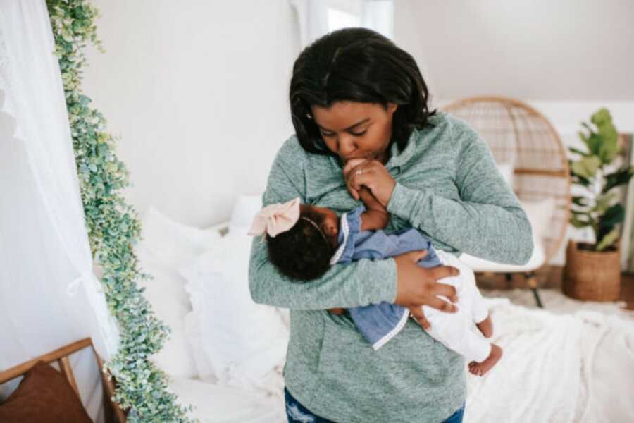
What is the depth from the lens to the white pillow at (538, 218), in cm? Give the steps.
Edge pixels: (541, 199), (541, 239)
Real size parallel to the image plane ≈ 27.6 cm
Size in the image = 239 - 199 = 40 px
Focal length ≈ 470 px
Distance = focal length * real size / size in the image = 470 * 27.6 / 40 = 324.3 cm
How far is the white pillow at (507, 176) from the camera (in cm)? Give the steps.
Edge pixels: (502, 162), (512, 187)
Real size parallel to the image plane ≈ 19.4 cm
Size in the image = sqrt((512 - 502)^2 + (187 - 162)^2) = 27 px
Distance = focal length * real size / size in the image = 470 * 19.4 / 27 = 337.7 cm
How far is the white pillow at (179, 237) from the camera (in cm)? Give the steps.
Edge pixels: (142, 214), (215, 242)
Real size parallel to the image plane ≈ 29.6 cm
Size in the image = sqrt((215 - 142)^2 + (242 - 214)^2) = 78 px
Distance = focal length * real size / size in the image = 470 * 29.6 / 78 = 178.4 cm
